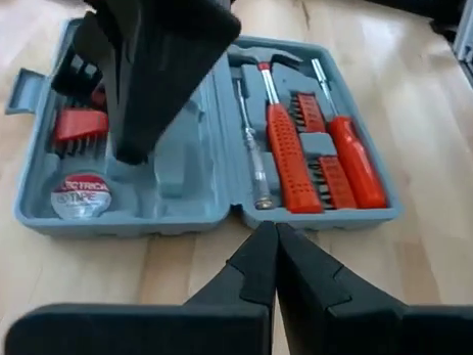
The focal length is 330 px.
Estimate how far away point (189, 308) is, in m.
0.04
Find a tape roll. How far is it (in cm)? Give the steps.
Pixel: (80, 193)
Edge pixels: (51, 196), (110, 196)
Size in pixels = 110 - 51 = 59 px
Physical size ≈ 3.4 cm
Depth = focal length × physical size / size in pixels = 330 × 3.4 / 59 = 19.0 cm
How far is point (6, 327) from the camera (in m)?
0.17
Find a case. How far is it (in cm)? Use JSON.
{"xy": [208, 210], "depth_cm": 21.6}
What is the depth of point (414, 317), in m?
0.04
